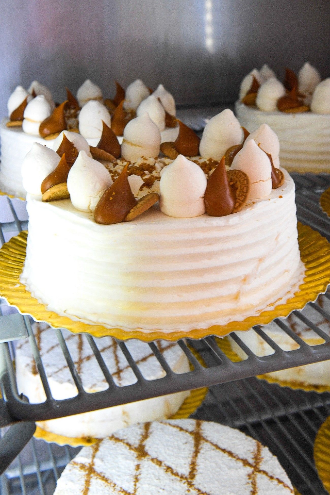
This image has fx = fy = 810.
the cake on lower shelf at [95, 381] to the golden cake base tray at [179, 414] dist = 137 millimeters
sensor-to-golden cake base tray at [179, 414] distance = 1007 millimeters
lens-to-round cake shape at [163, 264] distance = 707 millimeters
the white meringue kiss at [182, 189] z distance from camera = 699 millimeters
